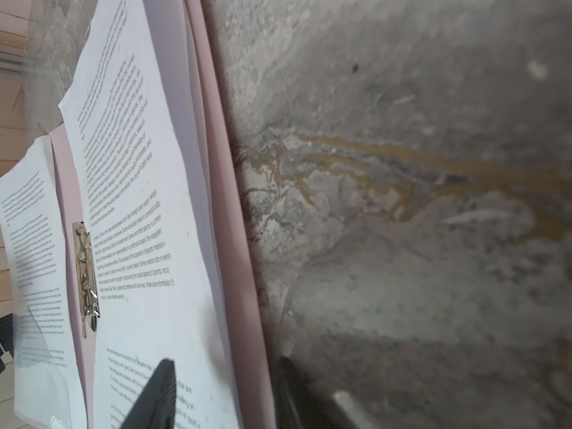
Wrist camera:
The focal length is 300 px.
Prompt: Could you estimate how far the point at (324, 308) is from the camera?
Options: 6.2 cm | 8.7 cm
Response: 8.7 cm

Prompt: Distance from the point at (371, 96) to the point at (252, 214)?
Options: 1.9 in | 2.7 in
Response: 1.9 in

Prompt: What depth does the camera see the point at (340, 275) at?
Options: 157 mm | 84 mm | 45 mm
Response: 84 mm

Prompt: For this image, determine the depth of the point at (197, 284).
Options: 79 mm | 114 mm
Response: 114 mm

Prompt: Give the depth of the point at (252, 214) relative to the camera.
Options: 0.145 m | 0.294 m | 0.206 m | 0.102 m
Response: 0.102 m

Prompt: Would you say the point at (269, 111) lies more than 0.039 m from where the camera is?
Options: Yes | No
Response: Yes

